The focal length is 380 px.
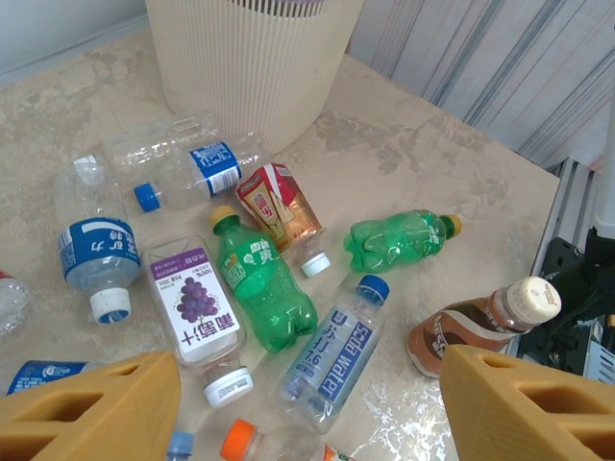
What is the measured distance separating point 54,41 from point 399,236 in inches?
24.97

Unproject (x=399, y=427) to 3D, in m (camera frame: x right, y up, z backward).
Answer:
(0.091, -0.190, -0.353)

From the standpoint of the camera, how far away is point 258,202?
403 millimetres

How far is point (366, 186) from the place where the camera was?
0.52 m

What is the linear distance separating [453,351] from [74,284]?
343mm

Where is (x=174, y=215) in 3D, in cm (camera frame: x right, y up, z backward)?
(-14.8, 1.4, -42.9)

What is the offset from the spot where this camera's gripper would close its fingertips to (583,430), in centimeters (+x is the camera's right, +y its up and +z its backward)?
(4.2, 0.3, 3.7)

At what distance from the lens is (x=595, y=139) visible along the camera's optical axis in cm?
61.7

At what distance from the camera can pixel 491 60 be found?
0.63m

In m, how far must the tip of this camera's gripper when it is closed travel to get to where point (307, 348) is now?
0.25

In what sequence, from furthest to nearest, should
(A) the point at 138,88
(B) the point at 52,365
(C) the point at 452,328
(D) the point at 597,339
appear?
(A) the point at 138,88 > (D) the point at 597,339 > (C) the point at 452,328 > (B) the point at 52,365

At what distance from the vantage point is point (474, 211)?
0.54 meters

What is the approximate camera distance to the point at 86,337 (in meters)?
0.34

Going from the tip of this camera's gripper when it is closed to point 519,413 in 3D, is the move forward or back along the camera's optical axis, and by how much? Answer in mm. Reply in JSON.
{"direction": "back", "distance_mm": 33}

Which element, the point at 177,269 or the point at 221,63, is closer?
the point at 177,269

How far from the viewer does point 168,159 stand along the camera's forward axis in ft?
1.38

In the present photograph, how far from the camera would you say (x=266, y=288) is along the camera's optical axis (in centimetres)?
34.9

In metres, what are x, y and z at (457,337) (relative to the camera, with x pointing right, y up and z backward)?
(0.132, -0.094, -0.319)

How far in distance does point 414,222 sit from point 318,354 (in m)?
0.19

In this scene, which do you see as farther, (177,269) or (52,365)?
(177,269)

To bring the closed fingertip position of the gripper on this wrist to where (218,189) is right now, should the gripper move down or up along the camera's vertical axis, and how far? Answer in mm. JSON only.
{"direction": "up", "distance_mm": 77}

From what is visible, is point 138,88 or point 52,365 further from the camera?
point 138,88

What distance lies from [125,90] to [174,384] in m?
0.54

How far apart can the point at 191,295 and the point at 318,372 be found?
133mm

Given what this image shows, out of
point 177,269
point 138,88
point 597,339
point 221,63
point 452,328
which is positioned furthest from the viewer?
point 138,88

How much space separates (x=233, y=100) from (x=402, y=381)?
35.3cm

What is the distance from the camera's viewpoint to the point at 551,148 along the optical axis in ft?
2.18
